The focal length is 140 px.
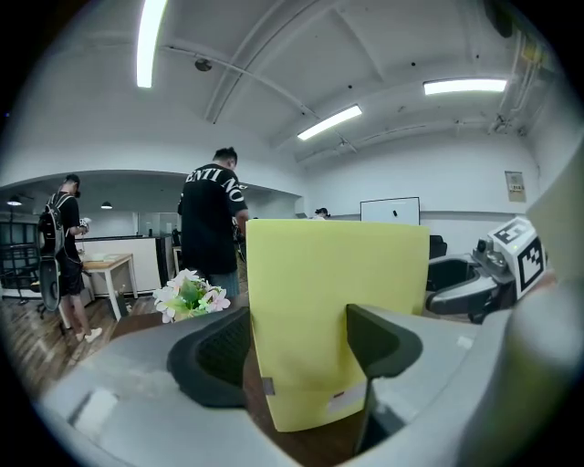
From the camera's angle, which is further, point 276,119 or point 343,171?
point 343,171

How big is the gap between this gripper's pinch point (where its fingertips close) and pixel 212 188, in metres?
0.895

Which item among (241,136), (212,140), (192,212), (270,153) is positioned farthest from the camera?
(270,153)

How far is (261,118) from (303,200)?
2346mm

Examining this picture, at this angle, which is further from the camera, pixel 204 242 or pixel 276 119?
pixel 276 119

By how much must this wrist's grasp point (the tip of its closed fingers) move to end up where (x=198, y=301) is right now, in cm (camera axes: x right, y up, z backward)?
(-25.8, -10.8, -18.0)

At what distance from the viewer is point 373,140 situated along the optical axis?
7.923ft

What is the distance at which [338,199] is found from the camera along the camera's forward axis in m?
3.294

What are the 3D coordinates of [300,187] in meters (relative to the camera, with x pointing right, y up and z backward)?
(0.121, 1.483, -3.875)

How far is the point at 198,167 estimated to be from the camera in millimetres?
2093

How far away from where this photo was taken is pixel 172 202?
407.2 centimetres

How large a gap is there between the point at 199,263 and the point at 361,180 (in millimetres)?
3307

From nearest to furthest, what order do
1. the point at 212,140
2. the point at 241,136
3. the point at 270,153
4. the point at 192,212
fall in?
the point at 192,212 → the point at 212,140 → the point at 241,136 → the point at 270,153

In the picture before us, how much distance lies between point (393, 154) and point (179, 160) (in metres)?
4.172

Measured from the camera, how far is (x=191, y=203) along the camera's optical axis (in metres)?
0.735

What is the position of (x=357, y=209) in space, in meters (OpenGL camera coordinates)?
(1.396, 0.665, -2.987)

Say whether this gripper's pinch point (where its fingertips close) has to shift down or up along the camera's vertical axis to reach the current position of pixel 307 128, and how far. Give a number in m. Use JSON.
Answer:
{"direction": "up", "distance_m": 1.931}

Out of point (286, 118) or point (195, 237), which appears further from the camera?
point (286, 118)

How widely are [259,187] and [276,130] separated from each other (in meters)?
1.396

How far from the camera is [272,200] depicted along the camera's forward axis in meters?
5.251

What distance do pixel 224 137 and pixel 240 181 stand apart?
1.031 m

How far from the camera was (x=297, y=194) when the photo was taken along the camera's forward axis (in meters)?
3.797

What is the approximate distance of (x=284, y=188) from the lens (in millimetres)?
3487

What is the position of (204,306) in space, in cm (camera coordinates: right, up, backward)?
(-23.0, -17.1, -28.8)

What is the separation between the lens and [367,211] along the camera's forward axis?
2710 mm

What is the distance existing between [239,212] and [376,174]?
3.018 m

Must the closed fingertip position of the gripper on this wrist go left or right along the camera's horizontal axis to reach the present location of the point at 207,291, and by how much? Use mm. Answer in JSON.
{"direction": "left", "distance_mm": 267}
